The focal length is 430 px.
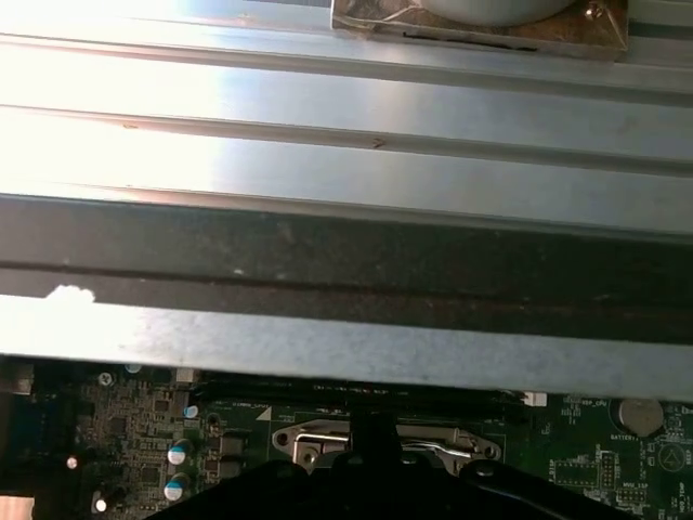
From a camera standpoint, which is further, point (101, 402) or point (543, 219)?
point (543, 219)

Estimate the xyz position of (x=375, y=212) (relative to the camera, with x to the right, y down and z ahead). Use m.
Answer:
(0.017, -0.028, 0.231)

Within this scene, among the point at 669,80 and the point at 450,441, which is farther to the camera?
the point at 669,80

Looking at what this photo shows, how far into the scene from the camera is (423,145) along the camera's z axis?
0.766 ft

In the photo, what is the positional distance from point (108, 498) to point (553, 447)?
0.648 feet

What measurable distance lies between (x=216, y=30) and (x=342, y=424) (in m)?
0.217

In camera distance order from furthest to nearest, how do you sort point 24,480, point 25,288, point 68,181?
point 68,181
point 24,480
point 25,288

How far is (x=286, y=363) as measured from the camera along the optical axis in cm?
4.9

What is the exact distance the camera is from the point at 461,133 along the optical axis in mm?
233

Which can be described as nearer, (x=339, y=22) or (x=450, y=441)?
(x=450, y=441)

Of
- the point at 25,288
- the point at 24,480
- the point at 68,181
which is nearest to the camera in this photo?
the point at 25,288

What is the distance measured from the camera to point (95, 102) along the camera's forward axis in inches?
9.12

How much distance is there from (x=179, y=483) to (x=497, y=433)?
14.2 centimetres

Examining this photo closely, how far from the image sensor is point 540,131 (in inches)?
9.18

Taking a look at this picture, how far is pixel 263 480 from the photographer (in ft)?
0.324

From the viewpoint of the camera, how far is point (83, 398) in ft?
0.630

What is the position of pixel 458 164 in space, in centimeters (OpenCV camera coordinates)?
(6.2, -5.5, 23.3)

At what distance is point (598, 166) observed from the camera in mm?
232

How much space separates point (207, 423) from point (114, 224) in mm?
166

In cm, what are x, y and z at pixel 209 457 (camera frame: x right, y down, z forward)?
(-6.0, 8.6, 19.1)

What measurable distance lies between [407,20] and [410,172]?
8.1cm

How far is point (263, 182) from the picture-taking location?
230 millimetres

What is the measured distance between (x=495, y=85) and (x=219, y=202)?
164 mm
